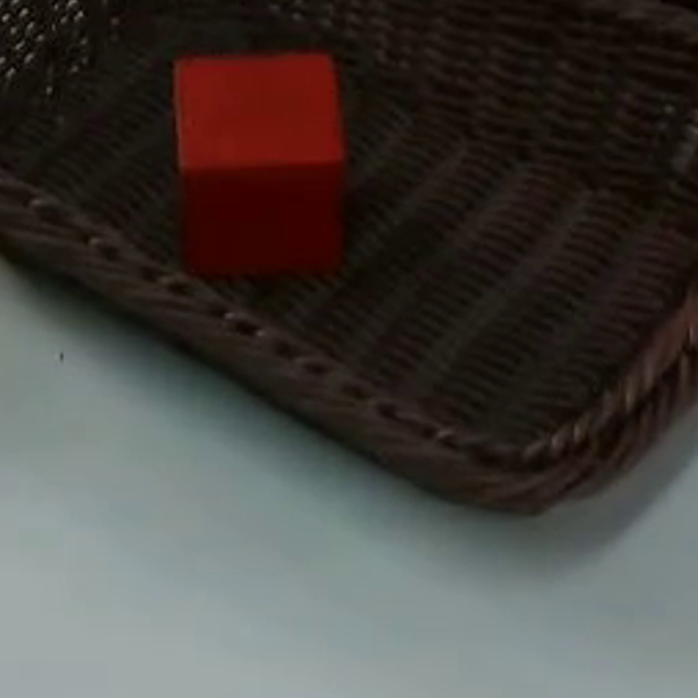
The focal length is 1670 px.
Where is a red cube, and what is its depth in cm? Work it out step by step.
Location: (262, 138)
Edge pixels: (257, 55), (267, 272)
Apparent size = √((267 − 257)² + (272 − 55)²) = 217 px
Real size ≈ 6.7 cm
Distance = focal length × real size / apparent size = 1670 × 6.7 / 217 = 51.6 cm
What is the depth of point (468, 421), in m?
0.483
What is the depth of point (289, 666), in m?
0.449
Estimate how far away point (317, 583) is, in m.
0.467
